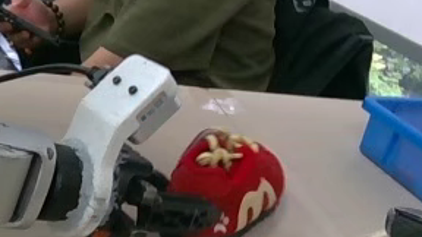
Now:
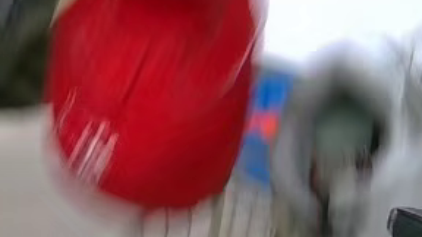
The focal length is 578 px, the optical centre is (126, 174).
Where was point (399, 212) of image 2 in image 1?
on the gripper
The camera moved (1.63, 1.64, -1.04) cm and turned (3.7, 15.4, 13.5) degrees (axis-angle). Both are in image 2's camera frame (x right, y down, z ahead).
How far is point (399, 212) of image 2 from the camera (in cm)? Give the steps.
Same point in image 1: it moves with the camera, so can't triangulate
Depth by eye ≈ 9.9 cm
